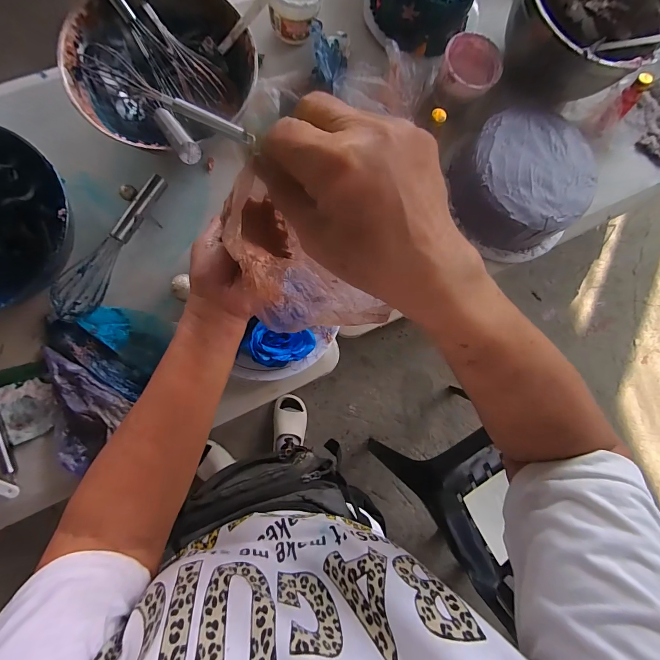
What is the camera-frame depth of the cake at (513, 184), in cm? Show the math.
Edge pixels: (519, 108), (519, 262)
Actual span parallel to the image plane ≈ 24.8 cm
Span in pixels = 262 − 108 = 154 px
Focal length ≈ 340 px
Depth = focal length × actual span / span in pixels = 340 × 24.8 / 154 = 54.8 cm
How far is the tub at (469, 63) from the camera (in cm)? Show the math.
Edge pixels: (468, 31), (468, 102)
Actual span parallel to the image plane ≈ 11.6 cm
Span in pixels = 102 − 31 = 71 px
Depth = focal length × actual span / span in pixels = 340 × 11.6 / 71 = 55.5 cm
